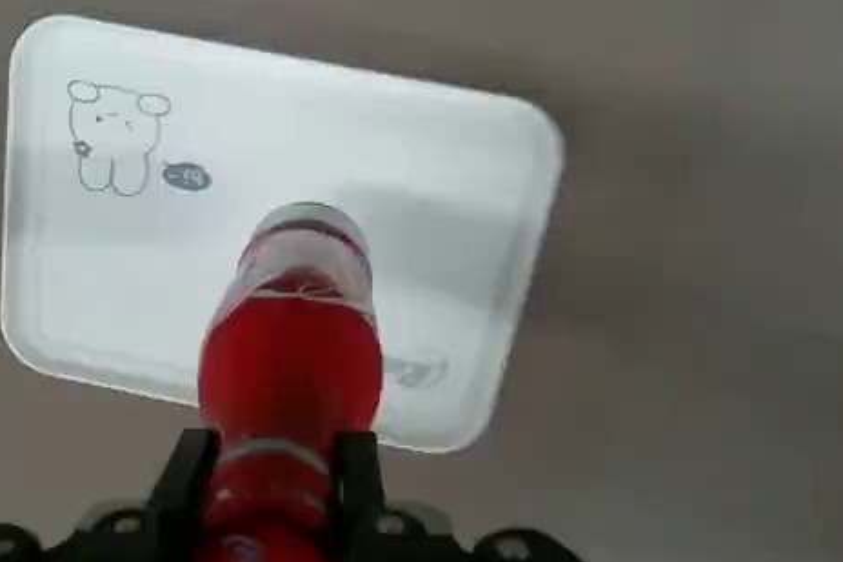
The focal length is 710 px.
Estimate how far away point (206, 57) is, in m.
0.386
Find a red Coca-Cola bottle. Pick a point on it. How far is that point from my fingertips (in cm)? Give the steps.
Where the fingertips would meet: pixel (280, 466), depth ≈ 15.6 cm
Red Coca-Cola bottle: pixel (291, 362), depth ≈ 16.2 cm
Ahead = object depth − fingertip depth = 16.2 − 15.6 = 0.6 cm
Right of the fingertips ≈ 0.2 cm
Down from the fingertips ≈ -2.2 cm
Total distance = √(ahead² + right² + down²) = √(0.6² + 0.2² + (-2.2)²) = 2.3 cm
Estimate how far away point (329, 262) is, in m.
0.211
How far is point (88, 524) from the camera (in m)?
0.110
